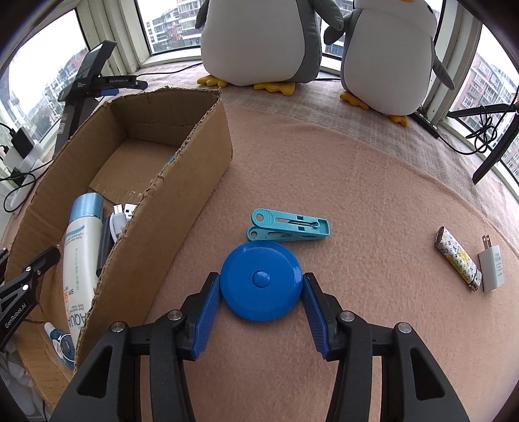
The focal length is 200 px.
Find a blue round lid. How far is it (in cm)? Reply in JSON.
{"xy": [262, 276], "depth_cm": 11.3}
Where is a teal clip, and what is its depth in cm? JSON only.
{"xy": [276, 226], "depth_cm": 11.7}
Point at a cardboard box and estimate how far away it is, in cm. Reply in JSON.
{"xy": [119, 154], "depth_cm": 18.0}
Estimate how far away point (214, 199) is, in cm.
15.5
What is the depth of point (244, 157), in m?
0.17
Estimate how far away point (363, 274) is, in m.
0.13
